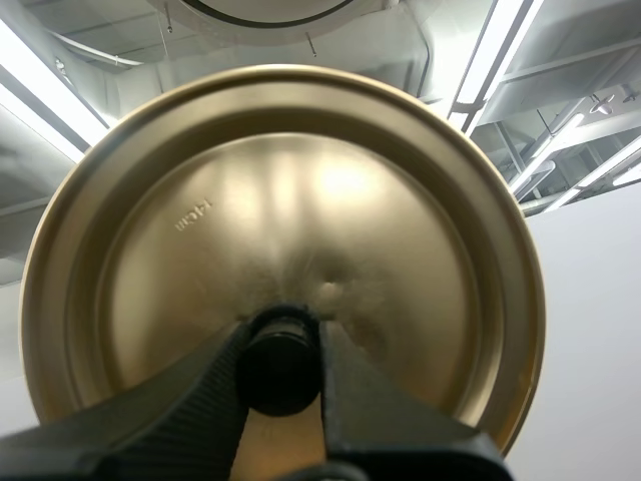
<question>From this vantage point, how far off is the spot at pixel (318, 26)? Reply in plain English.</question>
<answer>In this image, the depth of the spot at pixel (318, 26) is roughly 139 centimetres.</answer>
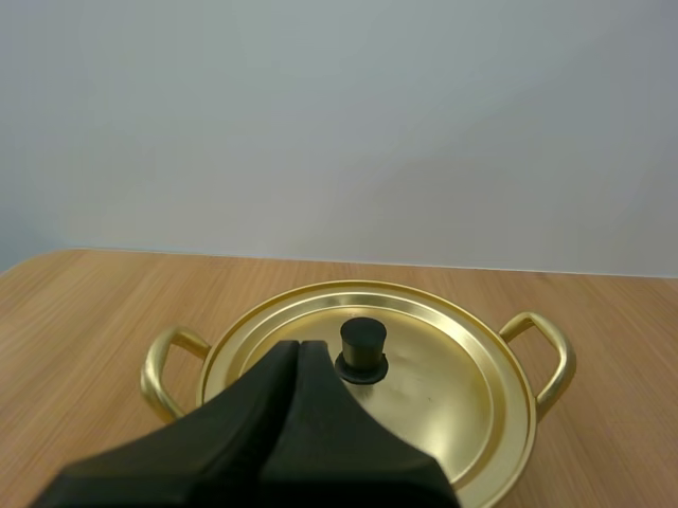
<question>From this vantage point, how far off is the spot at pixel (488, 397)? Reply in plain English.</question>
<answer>In this image, the depth of the spot at pixel (488, 397) is roughly 21 centimetres.</answer>
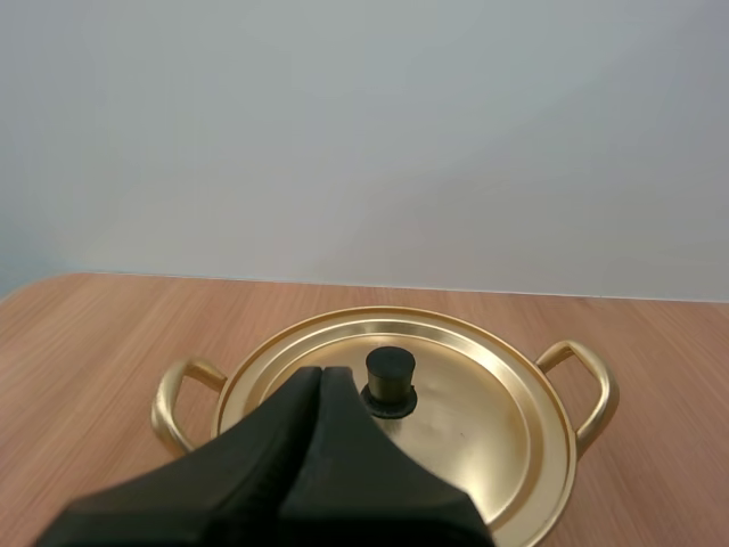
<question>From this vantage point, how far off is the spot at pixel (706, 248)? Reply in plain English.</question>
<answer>In this image, the depth of the spot at pixel (706, 248) is roughly 42 centimetres.</answer>
